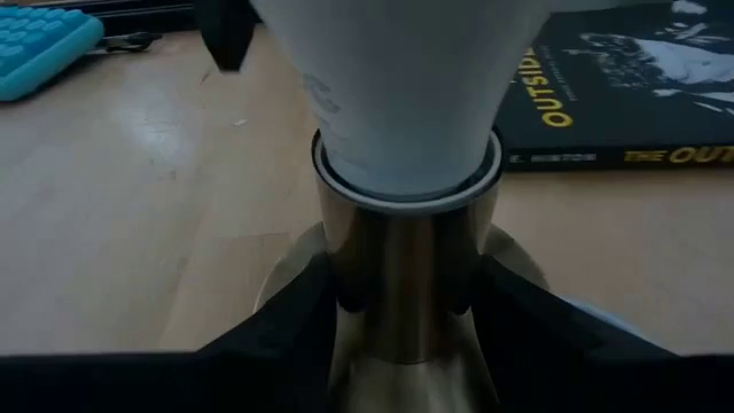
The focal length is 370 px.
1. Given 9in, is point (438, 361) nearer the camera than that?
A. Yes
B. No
A.
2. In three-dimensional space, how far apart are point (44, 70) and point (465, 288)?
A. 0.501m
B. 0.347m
B.
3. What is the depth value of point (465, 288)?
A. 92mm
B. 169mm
A.
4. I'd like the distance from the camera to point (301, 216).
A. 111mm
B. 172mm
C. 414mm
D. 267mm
B.
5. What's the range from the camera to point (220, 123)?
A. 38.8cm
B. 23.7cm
B.
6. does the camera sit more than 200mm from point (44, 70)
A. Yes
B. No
A.
